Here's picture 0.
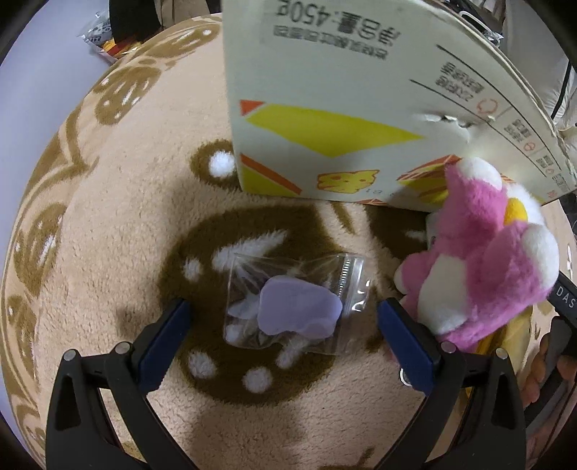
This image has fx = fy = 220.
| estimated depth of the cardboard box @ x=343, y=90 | 48 mm |
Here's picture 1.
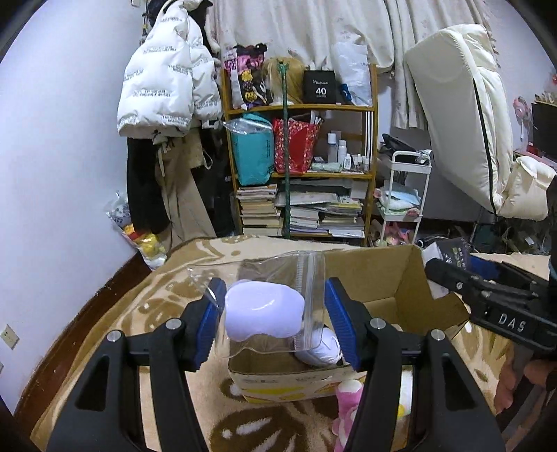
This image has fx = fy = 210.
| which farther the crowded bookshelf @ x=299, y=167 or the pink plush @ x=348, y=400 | the crowded bookshelf |
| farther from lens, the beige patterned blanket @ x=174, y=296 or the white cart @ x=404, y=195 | the white cart |
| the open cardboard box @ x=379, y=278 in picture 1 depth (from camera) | 283 mm |
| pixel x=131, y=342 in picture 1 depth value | 63 mm |
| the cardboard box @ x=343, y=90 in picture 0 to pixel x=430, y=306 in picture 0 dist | 88 mm |
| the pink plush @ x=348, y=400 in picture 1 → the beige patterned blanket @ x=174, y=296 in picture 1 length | 340 mm |
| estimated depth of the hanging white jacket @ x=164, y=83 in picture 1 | 545 mm |
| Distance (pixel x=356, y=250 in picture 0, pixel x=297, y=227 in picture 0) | 38 mm |
